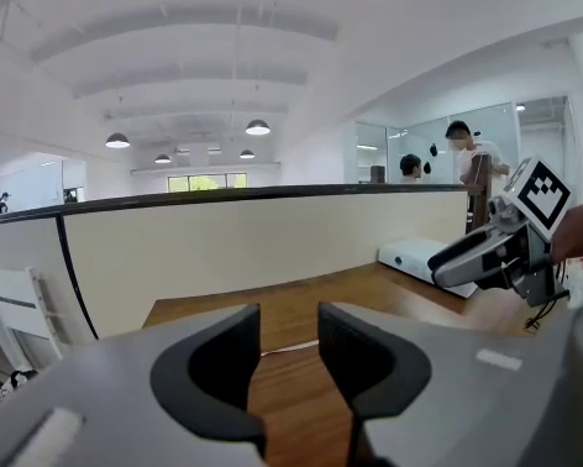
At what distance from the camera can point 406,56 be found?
131.8cm

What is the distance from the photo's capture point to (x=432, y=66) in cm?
112.4

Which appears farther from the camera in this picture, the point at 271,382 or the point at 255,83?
the point at 255,83

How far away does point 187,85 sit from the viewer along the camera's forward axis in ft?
9.939

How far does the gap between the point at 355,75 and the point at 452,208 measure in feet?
8.845

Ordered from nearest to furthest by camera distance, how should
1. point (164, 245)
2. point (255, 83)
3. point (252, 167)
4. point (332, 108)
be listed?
point (164, 245) → point (332, 108) → point (255, 83) → point (252, 167)

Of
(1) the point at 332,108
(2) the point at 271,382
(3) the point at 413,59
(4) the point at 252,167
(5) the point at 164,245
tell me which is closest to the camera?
(2) the point at 271,382

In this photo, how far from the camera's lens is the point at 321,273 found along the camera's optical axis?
597 millimetres

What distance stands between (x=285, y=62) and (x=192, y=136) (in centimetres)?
354.5

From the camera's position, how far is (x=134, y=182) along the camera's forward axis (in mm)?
4523

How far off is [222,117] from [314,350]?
570.6cm

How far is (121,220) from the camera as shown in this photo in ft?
1.258

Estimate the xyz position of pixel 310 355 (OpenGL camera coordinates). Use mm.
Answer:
(33, -217, -303)

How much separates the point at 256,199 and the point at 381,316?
44.7cm

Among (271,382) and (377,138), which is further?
(377,138)

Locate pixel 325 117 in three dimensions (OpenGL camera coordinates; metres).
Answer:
(0.693, 2.339, -3.314)

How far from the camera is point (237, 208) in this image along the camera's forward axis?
47.5 centimetres

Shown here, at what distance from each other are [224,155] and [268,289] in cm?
574.0

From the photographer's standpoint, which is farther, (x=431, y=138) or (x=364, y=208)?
(x=431, y=138)

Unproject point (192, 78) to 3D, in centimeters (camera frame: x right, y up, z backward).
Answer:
(-212.8, 320.4, -285.7)

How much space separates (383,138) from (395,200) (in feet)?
13.715

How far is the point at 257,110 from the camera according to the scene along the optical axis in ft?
14.830

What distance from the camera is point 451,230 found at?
2.722ft
